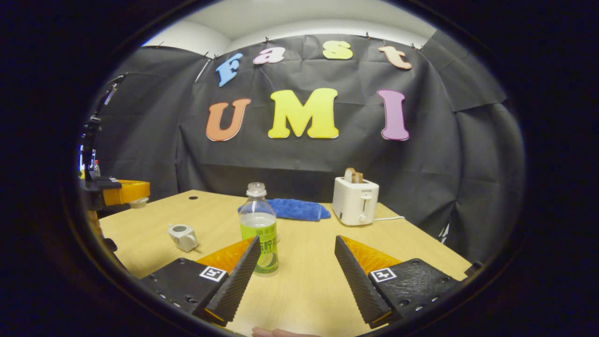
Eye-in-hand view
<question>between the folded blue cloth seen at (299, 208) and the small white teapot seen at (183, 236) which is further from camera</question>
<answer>folded blue cloth</answer>
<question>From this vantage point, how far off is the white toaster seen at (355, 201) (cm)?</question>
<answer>45</answer>
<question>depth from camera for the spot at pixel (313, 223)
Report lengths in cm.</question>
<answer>50</answer>
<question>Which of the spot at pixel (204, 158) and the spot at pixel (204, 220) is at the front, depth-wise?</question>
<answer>spot at pixel (204, 220)</answer>
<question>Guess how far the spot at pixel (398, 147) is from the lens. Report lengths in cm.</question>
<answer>59</answer>
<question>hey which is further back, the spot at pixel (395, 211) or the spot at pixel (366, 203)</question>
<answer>spot at pixel (395, 211)</answer>
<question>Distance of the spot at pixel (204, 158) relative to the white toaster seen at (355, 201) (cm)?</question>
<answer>93</answer>
